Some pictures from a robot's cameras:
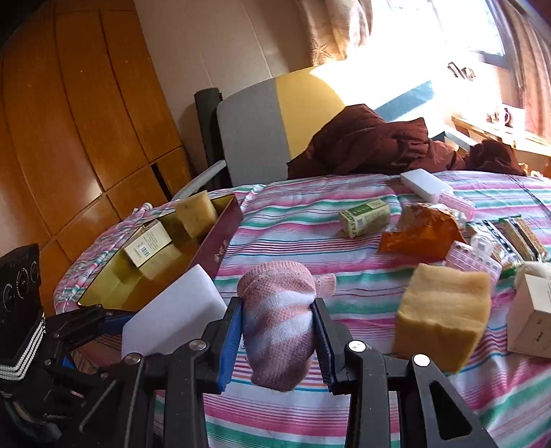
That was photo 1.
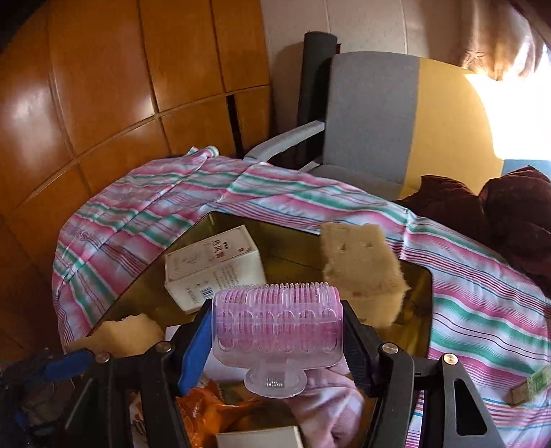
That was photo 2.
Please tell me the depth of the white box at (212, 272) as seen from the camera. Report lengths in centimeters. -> I'd estimate 20.0 cm.
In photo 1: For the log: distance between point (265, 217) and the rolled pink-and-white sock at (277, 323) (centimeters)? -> About 32.1 cm apart.
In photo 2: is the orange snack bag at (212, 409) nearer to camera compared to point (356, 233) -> yes
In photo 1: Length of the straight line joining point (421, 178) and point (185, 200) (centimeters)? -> Approximately 43.4 cm.
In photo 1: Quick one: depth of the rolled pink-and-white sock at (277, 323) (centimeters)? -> 9.2 cm from the camera.
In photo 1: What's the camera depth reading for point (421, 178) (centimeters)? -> Approximately 34.5 cm.
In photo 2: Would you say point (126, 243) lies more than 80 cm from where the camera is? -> no
